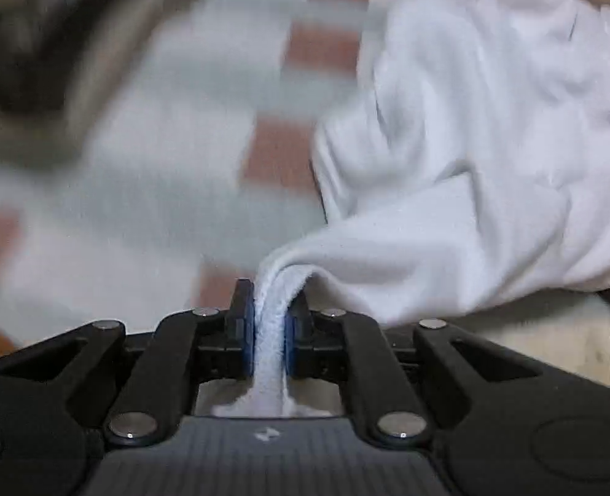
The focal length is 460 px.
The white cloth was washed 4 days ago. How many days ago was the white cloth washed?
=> 4 days
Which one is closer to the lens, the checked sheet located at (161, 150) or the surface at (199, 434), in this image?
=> The surface at (199, 434).
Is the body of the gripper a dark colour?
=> Yes, the gripper's body is black or dark grey.
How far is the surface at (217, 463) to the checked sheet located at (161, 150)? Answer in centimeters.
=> 31.6 centimetres.
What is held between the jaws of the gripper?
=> A piece of white fabric
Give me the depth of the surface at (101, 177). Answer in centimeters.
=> 32.3 centimetres.
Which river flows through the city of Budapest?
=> The Danube flows through Budapest.
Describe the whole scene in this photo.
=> A dark two-jawed gripper pinches part of a crumpled white cloth. Behind it is a blurry surface patterned with white, pale grey-green and reddish-brown blocks. A dark, out-of-focus object with a pale edge is at the upper left.
